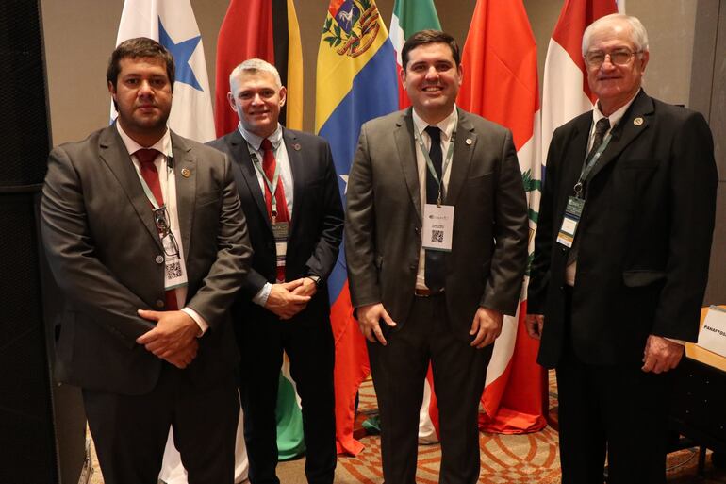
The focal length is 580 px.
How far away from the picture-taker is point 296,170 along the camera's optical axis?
2.27m

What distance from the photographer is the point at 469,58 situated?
3154 millimetres

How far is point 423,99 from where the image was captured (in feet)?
6.45

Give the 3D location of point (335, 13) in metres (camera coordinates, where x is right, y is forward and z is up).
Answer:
(-0.14, 2.97, 1.16)

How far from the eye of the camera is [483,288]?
6.63 feet

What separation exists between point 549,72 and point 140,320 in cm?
244

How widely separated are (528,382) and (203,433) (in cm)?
206

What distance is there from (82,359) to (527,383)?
2425 mm

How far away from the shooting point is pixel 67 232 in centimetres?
163

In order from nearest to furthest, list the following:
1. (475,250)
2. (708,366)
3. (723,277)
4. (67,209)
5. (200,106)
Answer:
1. (67,209)
2. (475,250)
3. (708,366)
4. (200,106)
5. (723,277)

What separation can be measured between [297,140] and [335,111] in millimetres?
730

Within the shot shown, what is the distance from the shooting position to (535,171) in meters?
3.16

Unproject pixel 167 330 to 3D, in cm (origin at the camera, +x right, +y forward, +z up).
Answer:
(-56, 167, -25)

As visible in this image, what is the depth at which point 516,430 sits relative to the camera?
10.6ft

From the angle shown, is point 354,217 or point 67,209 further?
point 354,217

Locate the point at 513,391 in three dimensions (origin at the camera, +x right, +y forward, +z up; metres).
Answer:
(0.87, 3.36, -0.86)

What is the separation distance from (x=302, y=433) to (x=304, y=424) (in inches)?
27.4

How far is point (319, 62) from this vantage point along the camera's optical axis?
303cm

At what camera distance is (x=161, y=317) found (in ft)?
5.57

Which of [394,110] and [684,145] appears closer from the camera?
[684,145]

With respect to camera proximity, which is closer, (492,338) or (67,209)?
(67,209)

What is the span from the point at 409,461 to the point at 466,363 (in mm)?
434

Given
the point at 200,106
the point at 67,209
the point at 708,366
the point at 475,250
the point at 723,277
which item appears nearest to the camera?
the point at 67,209
